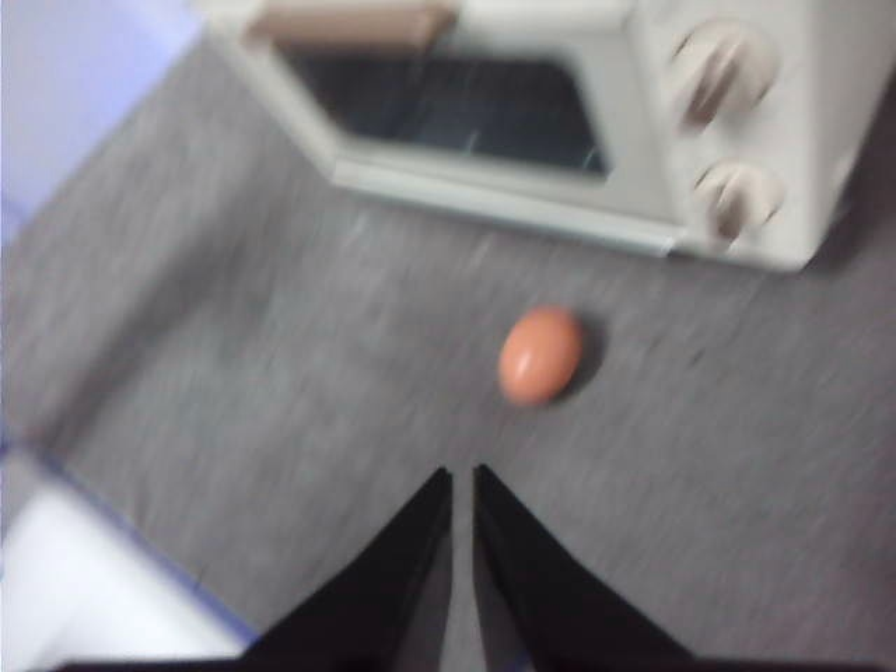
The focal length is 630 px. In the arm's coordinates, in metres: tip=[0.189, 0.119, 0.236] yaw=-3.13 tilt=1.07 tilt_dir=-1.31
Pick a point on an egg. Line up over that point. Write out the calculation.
Egg: at (541, 356)
Going straight down, the gripper lands at: (660, 670)
Offset right in the image ≈ -0.028 m
Offset up in the image ≈ 0.148 m
Image right, in the arm's axes = (cos(yaw), sin(yaw)) = (cos(-3.13), sin(-3.13)) = (-1.000, -0.012)
Image up, in the arm's axes = (-sin(yaw), cos(yaw)) = (0.012, -1.000)
Move = offset right × image right + offset up × image up = -0.028 × (-1.000, -0.012) + 0.148 × (0.012, -1.000) = (0.030, -0.148) m
Target = tip + move = (0.189, 0.119) + (0.030, -0.148) = (0.219, -0.029) m
Length of the move = √(0.030² + (-0.148)²) = 0.151 m
Lined up before the move (within 0.02 m)? 0.151 ≥ 0.02, so no
